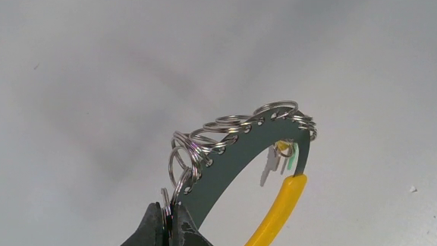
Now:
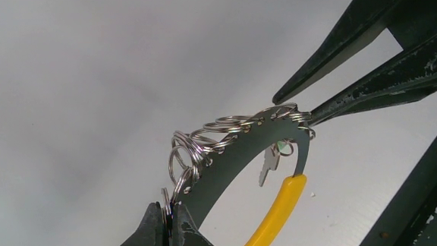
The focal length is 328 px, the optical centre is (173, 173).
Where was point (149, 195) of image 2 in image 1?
hidden
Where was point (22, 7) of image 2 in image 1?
out of view
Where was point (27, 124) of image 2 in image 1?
[83, 113]
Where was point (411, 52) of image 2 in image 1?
moved
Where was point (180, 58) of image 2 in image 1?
[245, 27]
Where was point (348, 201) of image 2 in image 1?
out of view
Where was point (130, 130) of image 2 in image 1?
[189, 115]
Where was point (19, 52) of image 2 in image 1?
[71, 35]
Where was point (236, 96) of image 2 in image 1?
[314, 70]
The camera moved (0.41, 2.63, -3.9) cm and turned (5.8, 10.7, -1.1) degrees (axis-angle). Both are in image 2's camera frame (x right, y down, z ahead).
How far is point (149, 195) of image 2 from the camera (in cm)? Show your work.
Same point in image 1: hidden, so can't triangulate
Depth by eye ≈ 39.8 cm
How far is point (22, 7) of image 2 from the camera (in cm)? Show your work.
Same point in image 1: out of view, so can't triangulate
Depth by eye ≈ 48.2 cm
